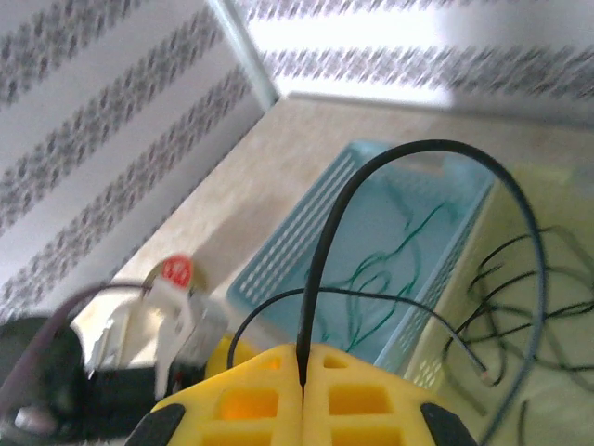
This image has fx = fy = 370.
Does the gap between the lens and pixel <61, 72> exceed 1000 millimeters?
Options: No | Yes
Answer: No
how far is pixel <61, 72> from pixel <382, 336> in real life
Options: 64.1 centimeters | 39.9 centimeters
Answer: 64.1 centimeters
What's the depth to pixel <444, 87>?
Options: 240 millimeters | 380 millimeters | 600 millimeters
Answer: 600 millimeters
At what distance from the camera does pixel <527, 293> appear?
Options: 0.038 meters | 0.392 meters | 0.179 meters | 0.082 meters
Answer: 0.392 meters
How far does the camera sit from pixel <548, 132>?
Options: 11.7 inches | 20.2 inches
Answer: 20.2 inches
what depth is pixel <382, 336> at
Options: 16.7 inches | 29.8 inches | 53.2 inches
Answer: 16.7 inches
